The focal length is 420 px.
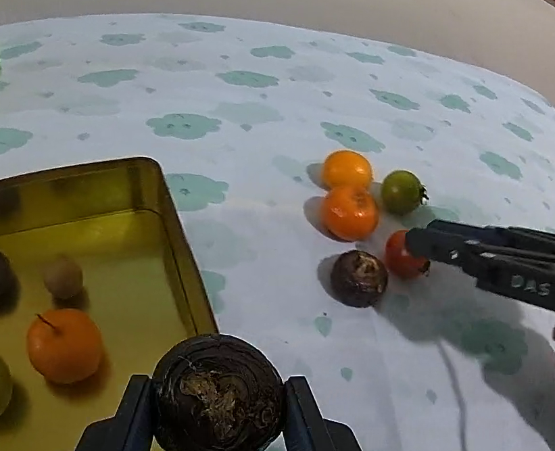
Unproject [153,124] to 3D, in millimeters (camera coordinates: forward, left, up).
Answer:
(365, 111, 96)

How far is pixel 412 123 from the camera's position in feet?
1.539

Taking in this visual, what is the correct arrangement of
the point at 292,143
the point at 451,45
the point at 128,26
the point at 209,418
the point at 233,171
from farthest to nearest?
the point at 451,45, the point at 128,26, the point at 292,143, the point at 233,171, the point at 209,418

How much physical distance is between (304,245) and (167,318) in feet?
0.365

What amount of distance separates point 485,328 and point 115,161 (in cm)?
28.2

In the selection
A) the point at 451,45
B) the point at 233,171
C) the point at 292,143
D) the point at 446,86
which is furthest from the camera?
the point at 451,45

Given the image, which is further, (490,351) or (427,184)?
(427,184)

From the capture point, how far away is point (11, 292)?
216 mm

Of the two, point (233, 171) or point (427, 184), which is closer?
point (233, 171)

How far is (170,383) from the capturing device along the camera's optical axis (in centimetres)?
10.2

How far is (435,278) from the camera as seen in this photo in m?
0.300

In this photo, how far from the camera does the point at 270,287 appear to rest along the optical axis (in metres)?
0.262

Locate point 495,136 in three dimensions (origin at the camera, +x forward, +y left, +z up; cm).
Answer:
(51.5, -30.5, 12.9)

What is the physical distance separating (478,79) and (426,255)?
605mm

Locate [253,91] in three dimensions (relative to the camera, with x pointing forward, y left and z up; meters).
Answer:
(0.440, 0.022, 0.147)

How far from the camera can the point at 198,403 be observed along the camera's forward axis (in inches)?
3.80

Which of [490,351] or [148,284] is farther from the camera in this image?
[490,351]

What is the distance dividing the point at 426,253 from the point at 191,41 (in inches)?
17.03

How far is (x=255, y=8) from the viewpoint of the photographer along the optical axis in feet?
2.592

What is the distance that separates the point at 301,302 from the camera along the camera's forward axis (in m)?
0.259

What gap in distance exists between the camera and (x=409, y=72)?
0.601 m

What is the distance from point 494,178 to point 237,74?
0.318 meters

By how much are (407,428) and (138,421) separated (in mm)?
180
